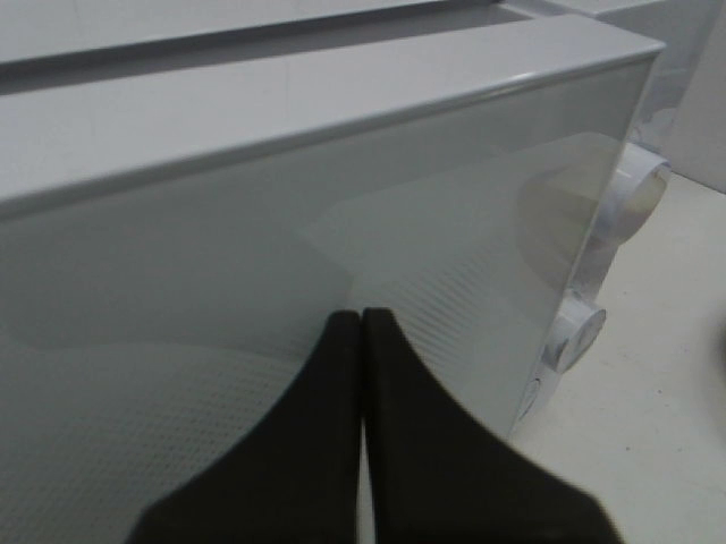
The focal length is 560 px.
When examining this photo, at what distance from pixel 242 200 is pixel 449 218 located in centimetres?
5.6

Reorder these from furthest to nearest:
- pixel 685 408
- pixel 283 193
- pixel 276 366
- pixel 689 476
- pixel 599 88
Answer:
pixel 685 408 → pixel 689 476 → pixel 599 88 → pixel 276 366 → pixel 283 193

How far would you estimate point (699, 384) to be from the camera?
0.382 m

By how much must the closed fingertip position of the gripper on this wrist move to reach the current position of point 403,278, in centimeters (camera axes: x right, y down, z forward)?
(1.0, -2.4, 1.1)

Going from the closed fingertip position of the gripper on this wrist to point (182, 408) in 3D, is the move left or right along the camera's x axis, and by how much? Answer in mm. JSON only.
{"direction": "left", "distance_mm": 34}

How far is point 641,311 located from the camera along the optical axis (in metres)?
0.441

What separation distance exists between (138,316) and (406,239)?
0.059 meters

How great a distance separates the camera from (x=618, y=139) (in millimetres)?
164

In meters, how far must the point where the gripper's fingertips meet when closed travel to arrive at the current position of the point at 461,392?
0.078

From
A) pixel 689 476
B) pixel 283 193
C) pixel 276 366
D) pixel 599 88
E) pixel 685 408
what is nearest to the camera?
pixel 283 193

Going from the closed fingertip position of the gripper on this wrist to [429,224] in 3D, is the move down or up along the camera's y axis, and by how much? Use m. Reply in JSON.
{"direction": "up", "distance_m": 0.037}

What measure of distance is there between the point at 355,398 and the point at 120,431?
4.5 centimetres

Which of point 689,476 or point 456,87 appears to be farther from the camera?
point 689,476

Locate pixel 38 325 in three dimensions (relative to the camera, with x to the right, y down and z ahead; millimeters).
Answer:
(-47, 11, 82)

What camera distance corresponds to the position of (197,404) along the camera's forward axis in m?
0.109

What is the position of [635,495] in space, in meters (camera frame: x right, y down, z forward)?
(0.150, 0.136, 0.309)

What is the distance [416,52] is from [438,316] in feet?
0.225

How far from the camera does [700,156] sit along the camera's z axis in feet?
1.991

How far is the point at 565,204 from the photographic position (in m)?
0.165

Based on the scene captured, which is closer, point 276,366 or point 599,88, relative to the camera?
point 276,366

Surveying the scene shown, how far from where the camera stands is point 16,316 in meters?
0.079

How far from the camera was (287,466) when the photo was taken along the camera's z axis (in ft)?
0.213

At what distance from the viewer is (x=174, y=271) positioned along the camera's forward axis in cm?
9.1

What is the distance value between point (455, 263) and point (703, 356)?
351 mm

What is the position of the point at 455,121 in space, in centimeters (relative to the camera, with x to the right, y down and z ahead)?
(1.9, -2.6, 11.5)

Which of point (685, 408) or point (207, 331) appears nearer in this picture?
point (207, 331)

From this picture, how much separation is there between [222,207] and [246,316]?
0.080 feet
